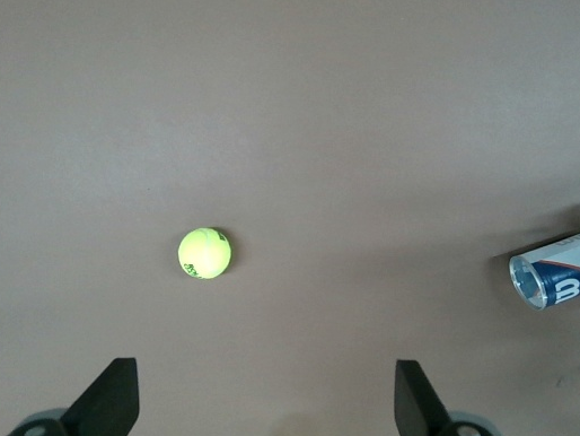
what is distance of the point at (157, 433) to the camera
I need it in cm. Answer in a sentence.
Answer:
The image puts the point at (157, 433) at a depth of 64.9 cm.
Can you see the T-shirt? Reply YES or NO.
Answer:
NO.
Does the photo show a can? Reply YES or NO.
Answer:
YES.
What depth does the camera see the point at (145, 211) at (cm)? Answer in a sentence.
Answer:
Measured from the camera, the point at (145, 211) is 61.5 cm away.
